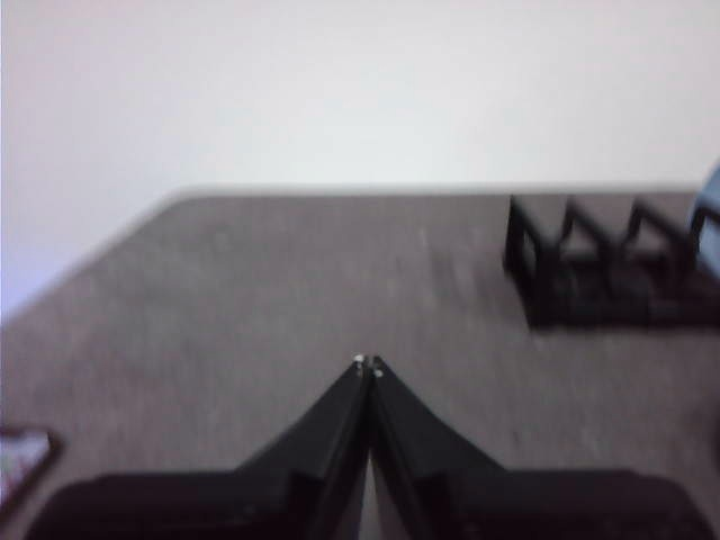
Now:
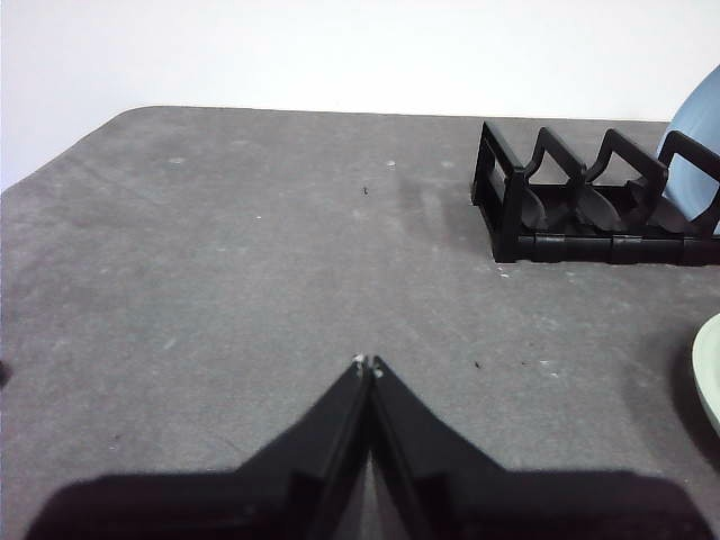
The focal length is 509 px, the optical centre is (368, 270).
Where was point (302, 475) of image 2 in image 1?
on the gripper
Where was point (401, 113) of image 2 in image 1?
[431, 188]
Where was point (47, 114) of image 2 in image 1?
[104, 199]
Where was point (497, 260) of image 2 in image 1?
[531, 329]
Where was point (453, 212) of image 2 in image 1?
[486, 282]
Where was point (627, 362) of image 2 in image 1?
[670, 434]
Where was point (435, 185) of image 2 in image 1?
[467, 256]
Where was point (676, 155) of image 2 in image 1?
[707, 223]
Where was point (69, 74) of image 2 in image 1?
[126, 163]
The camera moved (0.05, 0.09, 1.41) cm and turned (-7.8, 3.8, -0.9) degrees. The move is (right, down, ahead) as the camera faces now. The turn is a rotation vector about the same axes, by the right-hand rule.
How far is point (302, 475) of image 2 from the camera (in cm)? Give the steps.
Same point in image 1: it moves with the camera, so can't triangulate
Depth ≈ 6.2 cm
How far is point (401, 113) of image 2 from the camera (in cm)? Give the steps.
Same point in image 1: (431, 188)
Lens distortion: small
Corrected for the turn = (431, 188) rotated by (7.8, -3.8, 0.9) degrees = (400, 116)
Shift in y = 116 - 113 = 3 px, too small to triangulate
Depth ≈ 74.1 cm
